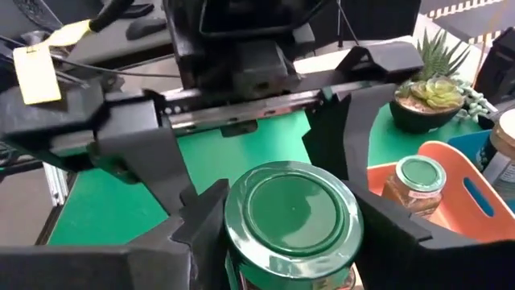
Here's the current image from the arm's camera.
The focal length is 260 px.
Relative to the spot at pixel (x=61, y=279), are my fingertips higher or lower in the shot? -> higher
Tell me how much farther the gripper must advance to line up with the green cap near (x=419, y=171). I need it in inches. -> 5.3 inches
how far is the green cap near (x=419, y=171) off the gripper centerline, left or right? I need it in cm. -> 14.5 centimeters to the right
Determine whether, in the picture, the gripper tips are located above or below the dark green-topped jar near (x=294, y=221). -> above
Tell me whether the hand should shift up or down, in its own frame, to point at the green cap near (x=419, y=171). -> down
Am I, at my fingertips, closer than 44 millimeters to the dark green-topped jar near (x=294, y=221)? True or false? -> true
